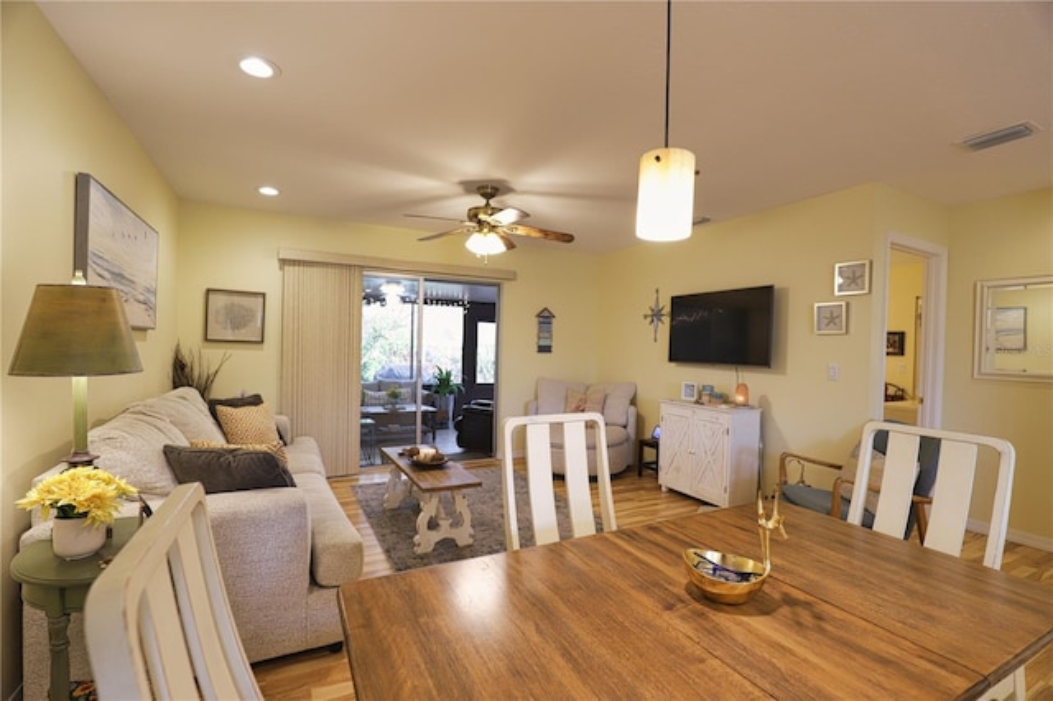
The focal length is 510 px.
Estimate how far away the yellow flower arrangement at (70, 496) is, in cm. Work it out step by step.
Edge pixels: (17, 505), (138, 491)
Real size ≈ 35.0 cm
Apparent size = √((138 − 17)² + (505 − 491)²) = 122 px
Depth = focal length × real size ÷ apparent size = 510 × 35.0 ÷ 122 = 146.3 cm
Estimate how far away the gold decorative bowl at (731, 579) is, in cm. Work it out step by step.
Edge pixels: (684, 559), (767, 576)
Real size ≈ 20.3 cm
Apparent size = √((767 − 684)² + (576 − 559)²) = 85 px
Depth = focal length × real size ÷ apparent size = 510 × 20.3 ÷ 85 = 121.8 cm
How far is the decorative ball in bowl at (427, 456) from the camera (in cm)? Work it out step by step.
Edge pixels: (402, 454), (447, 456)
Real size ≈ 31.4 cm
Apparent size = √((447 − 402)² + (456 − 454)²) = 45 px
Depth = focal length × real size ÷ apparent size = 510 × 31.4 ÷ 45 = 355.9 cm
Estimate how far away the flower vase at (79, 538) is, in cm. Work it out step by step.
Edge pixels: (51, 537), (106, 537)
Real size ≈ 16.1 cm
Apparent size = 106 − 51 = 55 px
Depth = focal length × real size ÷ apparent size = 510 × 16.1 ÷ 55 = 149.3 cm
